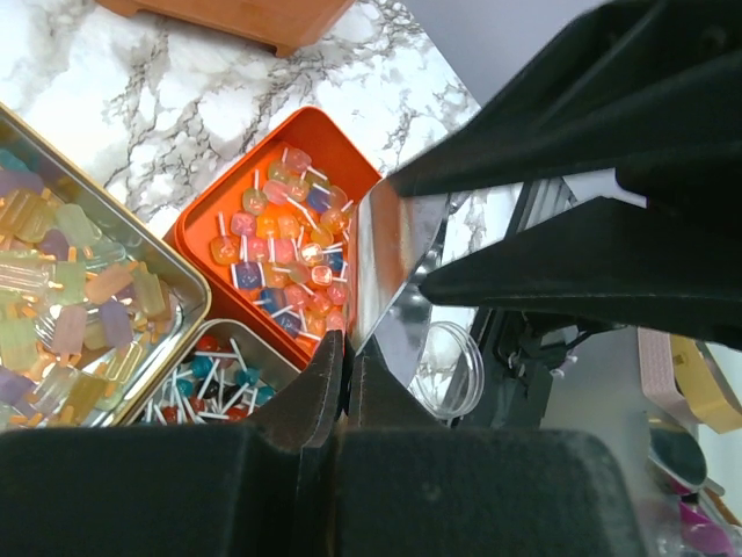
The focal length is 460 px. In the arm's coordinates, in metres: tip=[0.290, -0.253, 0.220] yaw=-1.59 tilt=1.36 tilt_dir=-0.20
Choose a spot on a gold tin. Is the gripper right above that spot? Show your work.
Gold tin: pixel (67, 182)
Spot straight below the gripper: (179, 408)
Gap right in the image ≈ -0.089 m
Gap up in the image ≈ 0.114 m
Image right, in the arm's axes = (cos(yaw), sin(yaw)) = (cos(-1.59), sin(-1.59)) = (-0.019, -1.000)
Image up, in the arm's axes = (-sin(yaw), cos(yaw)) = (1.000, -0.019)
Move = gap right * image right + gap up * image up = -0.089 * (-0.019, -1.000) + 0.114 * (1.000, -0.019) = (0.116, 0.087) m
Target = tip + move = (0.290, -0.253) + (0.116, 0.087) = (0.406, -0.166) m
Distance to move = sqrt(0.116^2 + 0.087^2) = 0.145 m
Lined up (within 0.02 m)? 0.145 >= 0.02, so no
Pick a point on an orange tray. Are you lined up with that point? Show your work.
Orange tray: pixel (307, 130)
Spot straight below the gripper: (179, 408)
Gap right in the image ≈ 0.062 m
Gap up in the image ≈ 0.241 m
Image right, in the arm's axes = (cos(yaw), sin(yaw)) = (cos(-1.59), sin(-1.59)) = (-0.019, -1.000)
Image up, in the arm's axes = (-sin(yaw), cos(yaw)) = (1.000, -0.019)
Move = gap right * image right + gap up * image up = 0.062 * (-0.019, -1.000) + 0.241 * (1.000, -0.019) = (0.240, -0.067) m
Target = tip + move = (0.290, -0.253) + (0.240, -0.067) = (0.530, -0.320) m
Distance to move = sqrt(0.240^2 + (-0.067)^2) = 0.249 m
Lined up (within 0.02 m)? 0.249 >= 0.02, so no
